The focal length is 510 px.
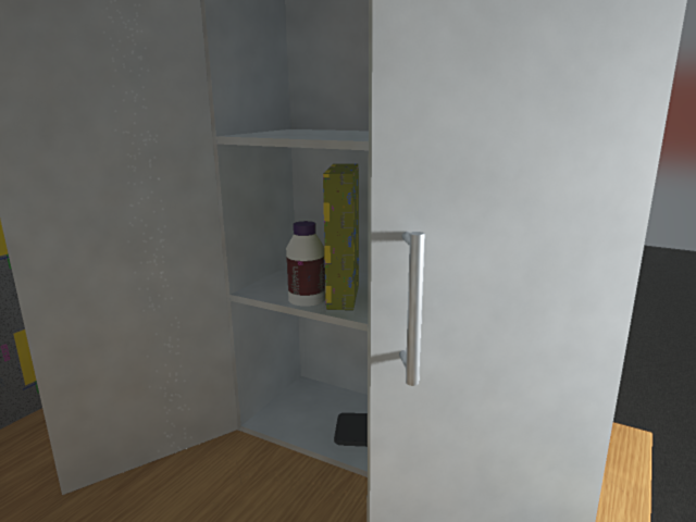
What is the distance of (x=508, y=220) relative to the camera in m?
0.42

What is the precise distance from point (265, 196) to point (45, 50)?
0.33 meters

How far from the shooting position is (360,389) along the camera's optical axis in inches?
34.35

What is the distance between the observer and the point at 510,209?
417 mm

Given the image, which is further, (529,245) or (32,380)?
(32,380)

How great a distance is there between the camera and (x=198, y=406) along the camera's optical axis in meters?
0.74

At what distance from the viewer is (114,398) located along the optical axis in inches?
26.37

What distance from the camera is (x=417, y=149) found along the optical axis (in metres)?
0.39

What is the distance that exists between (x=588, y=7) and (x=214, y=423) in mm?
695

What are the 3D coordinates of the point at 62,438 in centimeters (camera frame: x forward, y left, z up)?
(64.5, 36.3, -22.6)

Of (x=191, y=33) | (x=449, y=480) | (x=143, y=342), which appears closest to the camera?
(x=449, y=480)

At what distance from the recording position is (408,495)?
0.49 m

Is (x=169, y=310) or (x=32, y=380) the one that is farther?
(x=32, y=380)

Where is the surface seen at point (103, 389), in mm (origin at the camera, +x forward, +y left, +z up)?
(659, 317, -167)

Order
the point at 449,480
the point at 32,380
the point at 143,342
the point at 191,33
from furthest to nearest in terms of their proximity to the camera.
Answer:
the point at 32,380 → the point at 143,342 → the point at 191,33 → the point at 449,480

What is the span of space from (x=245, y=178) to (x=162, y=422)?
1.192 ft

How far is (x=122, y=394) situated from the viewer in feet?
2.21

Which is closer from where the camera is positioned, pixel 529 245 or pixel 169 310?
pixel 529 245

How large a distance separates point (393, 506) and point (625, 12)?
1.539 ft

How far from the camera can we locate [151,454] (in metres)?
0.72

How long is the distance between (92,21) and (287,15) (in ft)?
0.94

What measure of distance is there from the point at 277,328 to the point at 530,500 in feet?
1.52

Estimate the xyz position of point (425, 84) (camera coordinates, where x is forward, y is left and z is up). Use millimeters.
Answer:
(377, -58, 131)
